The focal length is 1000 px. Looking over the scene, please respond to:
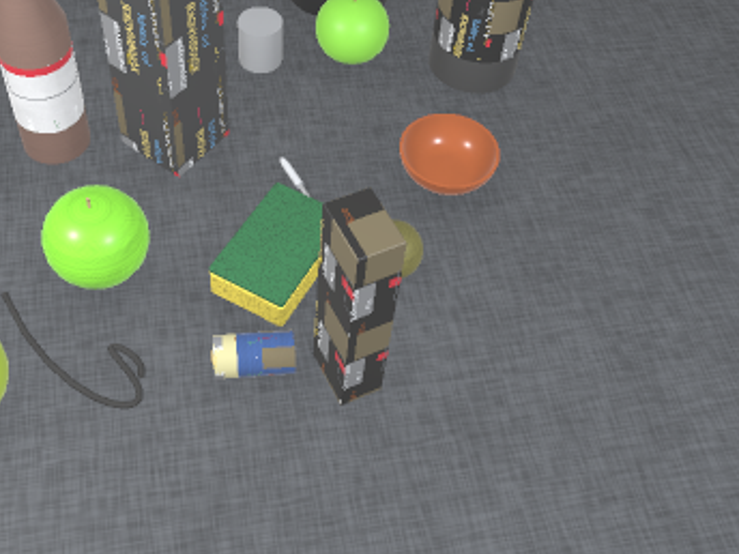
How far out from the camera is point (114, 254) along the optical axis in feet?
2.489

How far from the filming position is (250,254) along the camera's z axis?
0.797 metres

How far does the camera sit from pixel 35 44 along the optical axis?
766 mm

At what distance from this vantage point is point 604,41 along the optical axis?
102.8 centimetres

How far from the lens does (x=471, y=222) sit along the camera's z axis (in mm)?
877

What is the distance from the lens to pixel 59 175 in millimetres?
872

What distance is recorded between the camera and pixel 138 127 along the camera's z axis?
2.832 feet

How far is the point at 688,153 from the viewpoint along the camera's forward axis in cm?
94.5
